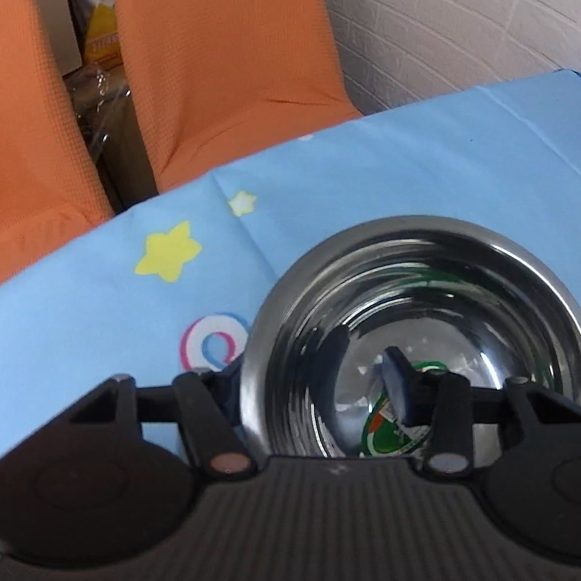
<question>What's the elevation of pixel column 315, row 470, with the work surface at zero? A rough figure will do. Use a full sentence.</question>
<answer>Measured up from the work surface, pixel column 315, row 470 is at 92mm.</answer>
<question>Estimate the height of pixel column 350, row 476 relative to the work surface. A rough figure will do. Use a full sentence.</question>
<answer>Pixel column 350, row 476 is 93mm above the work surface.</answer>
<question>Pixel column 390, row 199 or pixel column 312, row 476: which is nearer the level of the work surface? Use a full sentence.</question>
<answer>Of pixel column 390, row 199 and pixel column 312, row 476, pixel column 390, row 199 is lower.</answer>
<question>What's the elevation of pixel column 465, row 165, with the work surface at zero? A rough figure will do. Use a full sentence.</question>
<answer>Pixel column 465, row 165 is 0mm above the work surface.</answer>
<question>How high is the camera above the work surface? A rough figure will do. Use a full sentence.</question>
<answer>The lens's height over the work surface is 162mm.</answer>
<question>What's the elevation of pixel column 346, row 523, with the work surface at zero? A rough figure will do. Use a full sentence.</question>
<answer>Measured up from the work surface, pixel column 346, row 523 is at 101mm.</answer>
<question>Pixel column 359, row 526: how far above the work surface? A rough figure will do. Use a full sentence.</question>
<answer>Measured up from the work surface, pixel column 359, row 526 is at 102mm.</answer>
